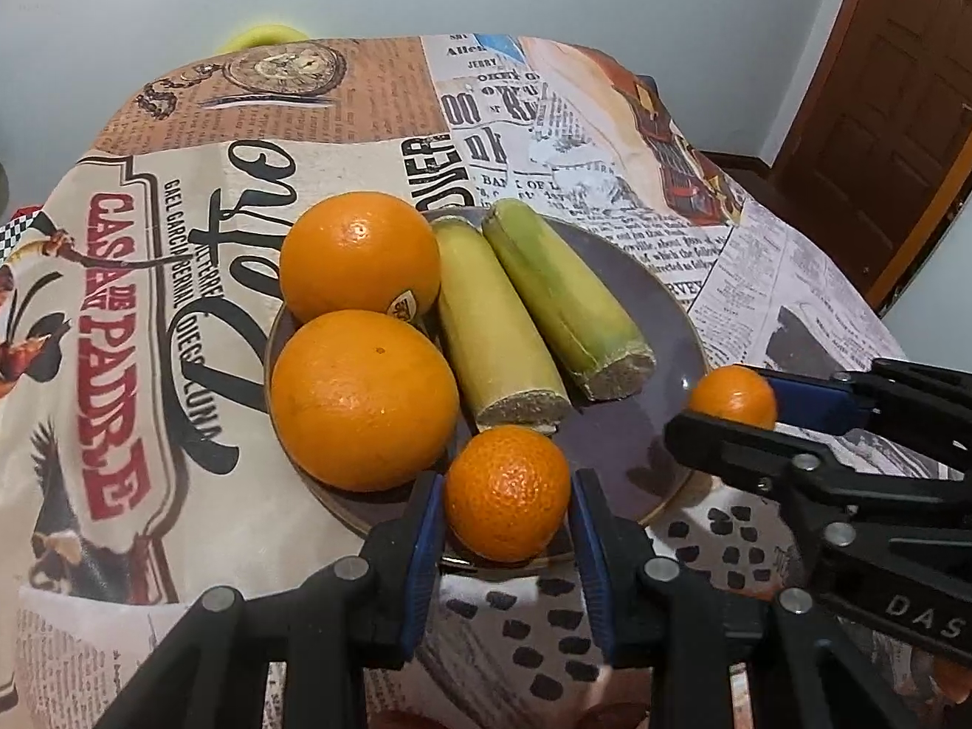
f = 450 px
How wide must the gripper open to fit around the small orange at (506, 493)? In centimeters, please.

3.1 centimeters.

